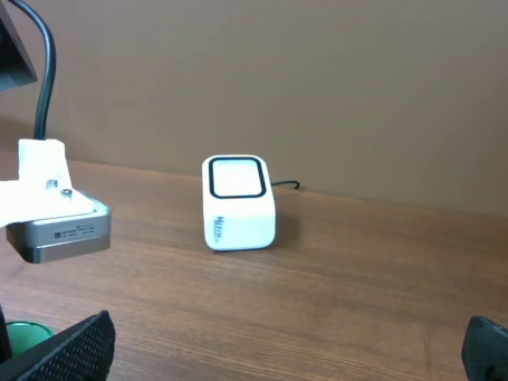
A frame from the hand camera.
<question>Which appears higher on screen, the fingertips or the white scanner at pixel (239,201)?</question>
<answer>The white scanner at pixel (239,201) is higher in the photo.</answer>
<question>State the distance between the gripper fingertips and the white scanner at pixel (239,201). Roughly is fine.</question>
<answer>Something like 14 inches.</answer>
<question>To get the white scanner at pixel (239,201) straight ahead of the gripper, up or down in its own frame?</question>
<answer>Shift down.</answer>
